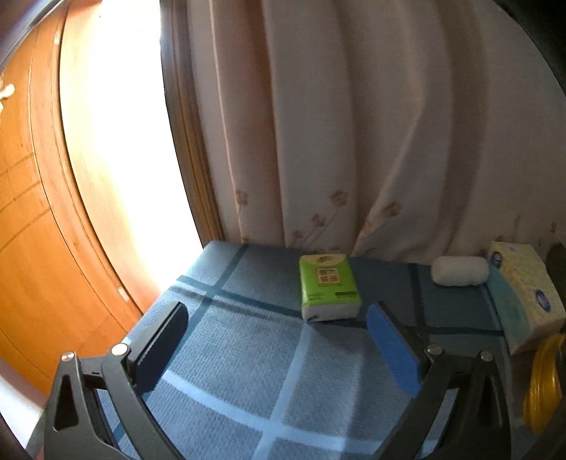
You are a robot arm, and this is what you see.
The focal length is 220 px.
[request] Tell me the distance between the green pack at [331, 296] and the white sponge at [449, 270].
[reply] 131 mm.
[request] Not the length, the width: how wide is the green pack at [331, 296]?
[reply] 48 mm.
